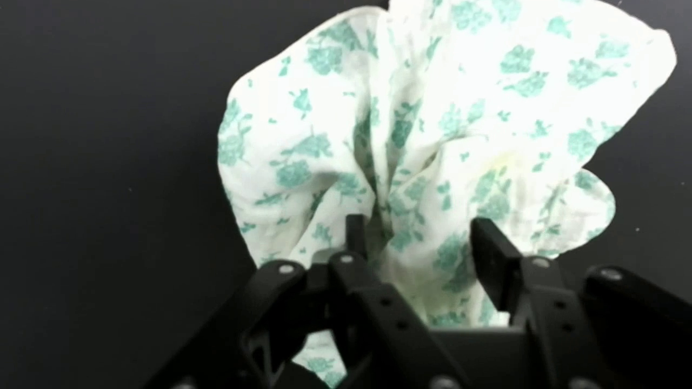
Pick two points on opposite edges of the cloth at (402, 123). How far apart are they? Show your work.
True size ≈ 16.5 cm
Edge pixels: (252, 70), (613, 198)
Apparent size = √((613 − 252)² + (198 − 70)²) = 383 px
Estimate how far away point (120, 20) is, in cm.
15.0
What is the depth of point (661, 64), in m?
0.16
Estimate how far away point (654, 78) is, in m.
0.16
